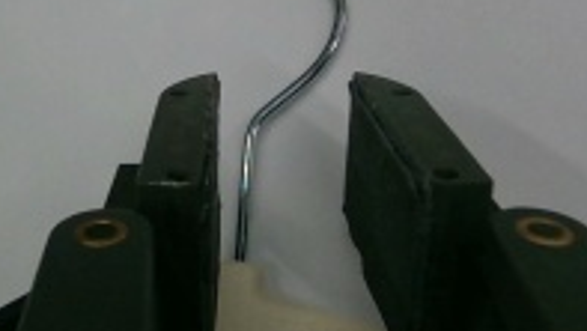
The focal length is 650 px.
1. Distance of the surface at column 84, row 61 from the lens? Report lengths in cm. Digits only.
13.2
2. Which of the surface at column 552, row 234 or the surface at column 373, row 55 is the shorter distance from the camera?
surface at column 552, row 234
3. Which has the lower depth value, the surface at column 478, row 147 or the surface at column 528, row 266?
surface at column 528, row 266
4. Is the surface at column 335, row 79 at less than 20 cm from the camera? Yes or no?
Yes
5. Estimate the camera's range to the surface at column 111, row 138. Report lengths in cm. Digits only.
12.4
